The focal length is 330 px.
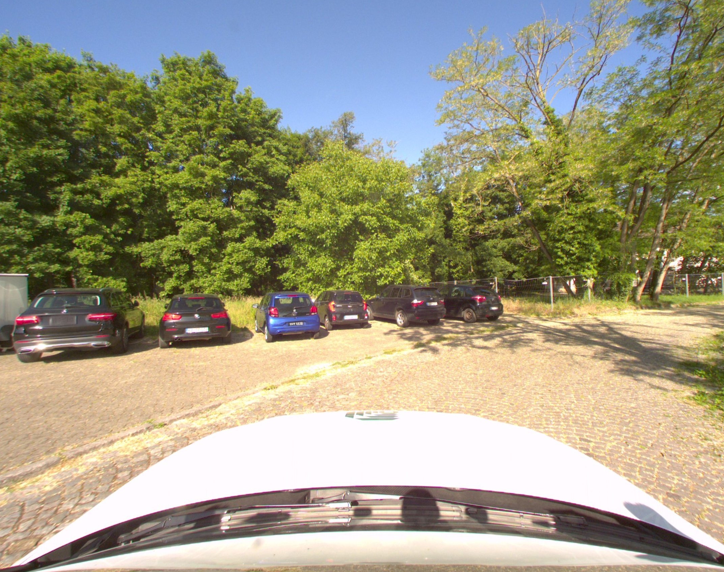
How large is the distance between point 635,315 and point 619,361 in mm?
11394

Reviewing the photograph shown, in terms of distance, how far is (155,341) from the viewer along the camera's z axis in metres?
9.88

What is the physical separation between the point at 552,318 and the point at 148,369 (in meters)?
15.8

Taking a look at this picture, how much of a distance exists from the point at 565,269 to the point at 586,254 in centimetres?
135

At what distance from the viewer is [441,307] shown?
506 inches

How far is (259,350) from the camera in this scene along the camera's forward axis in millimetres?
8247

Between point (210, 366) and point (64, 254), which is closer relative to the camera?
point (210, 366)

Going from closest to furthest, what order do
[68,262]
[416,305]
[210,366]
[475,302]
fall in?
[210,366], [416,305], [475,302], [68,262]

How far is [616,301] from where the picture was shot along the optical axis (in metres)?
19.0

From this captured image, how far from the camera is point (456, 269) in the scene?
1542 inches

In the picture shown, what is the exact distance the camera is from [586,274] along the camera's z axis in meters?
18.2

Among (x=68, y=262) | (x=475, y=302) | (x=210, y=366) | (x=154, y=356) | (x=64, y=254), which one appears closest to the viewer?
(x=210, y=366)

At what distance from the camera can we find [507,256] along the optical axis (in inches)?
1694

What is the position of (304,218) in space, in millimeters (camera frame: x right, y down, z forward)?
(-3481, -4070, 20017)

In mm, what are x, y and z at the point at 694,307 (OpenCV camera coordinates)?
(19508, 1210, 18758)

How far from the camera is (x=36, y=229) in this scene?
16.3 meters

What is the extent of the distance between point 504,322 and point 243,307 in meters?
11.7

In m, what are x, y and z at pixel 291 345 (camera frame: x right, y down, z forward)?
(-1.92, 1.62, 8.99)

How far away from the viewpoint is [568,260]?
18.4 meters

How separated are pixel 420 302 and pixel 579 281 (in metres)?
12.7

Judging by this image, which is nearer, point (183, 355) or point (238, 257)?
point (183, 355)

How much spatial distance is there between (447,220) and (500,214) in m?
7.43

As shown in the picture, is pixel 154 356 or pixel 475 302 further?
pixel 475 302
